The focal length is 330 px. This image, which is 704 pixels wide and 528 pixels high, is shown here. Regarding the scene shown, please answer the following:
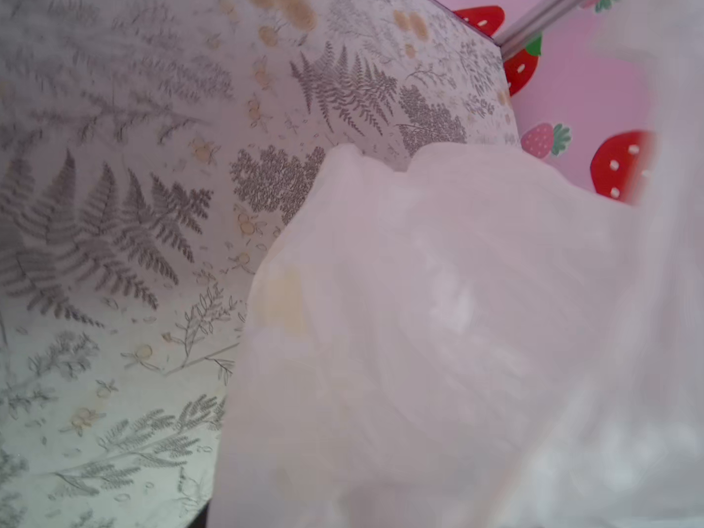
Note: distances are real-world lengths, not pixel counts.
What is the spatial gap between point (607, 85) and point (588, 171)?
0.441 ft

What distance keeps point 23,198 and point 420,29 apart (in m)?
0.492

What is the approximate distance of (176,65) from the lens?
262mm

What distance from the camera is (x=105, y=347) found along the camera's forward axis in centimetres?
20.3

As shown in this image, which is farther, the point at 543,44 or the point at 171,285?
the point at 543,44

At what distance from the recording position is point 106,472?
19.1 cm

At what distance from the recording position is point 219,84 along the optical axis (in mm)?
279

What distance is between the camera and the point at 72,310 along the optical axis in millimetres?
198

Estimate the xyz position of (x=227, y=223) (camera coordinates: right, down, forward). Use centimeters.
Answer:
(-9.6, -2.9, 26.0)

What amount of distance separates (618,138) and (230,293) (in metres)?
0.667

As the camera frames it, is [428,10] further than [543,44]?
No

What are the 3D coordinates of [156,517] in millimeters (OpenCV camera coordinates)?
(-118, 143, 200)

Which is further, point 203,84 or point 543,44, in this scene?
point 543,44

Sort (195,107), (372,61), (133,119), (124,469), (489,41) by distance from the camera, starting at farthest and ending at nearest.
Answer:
(489,41) → (372,61) → (195,107) → (133,119) → (124,469)

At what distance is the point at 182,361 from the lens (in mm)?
225

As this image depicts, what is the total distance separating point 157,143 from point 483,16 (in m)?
0.641

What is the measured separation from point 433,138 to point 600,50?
395 mm

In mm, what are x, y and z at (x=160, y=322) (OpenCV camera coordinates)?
(-125, 36, 222)

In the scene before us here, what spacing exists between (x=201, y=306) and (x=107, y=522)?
123 mm

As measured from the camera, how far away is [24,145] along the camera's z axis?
200 mm

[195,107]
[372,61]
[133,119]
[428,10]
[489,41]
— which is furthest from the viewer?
[489,41]

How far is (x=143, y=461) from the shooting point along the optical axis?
0.663 feet

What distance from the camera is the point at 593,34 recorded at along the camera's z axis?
0.577 metres
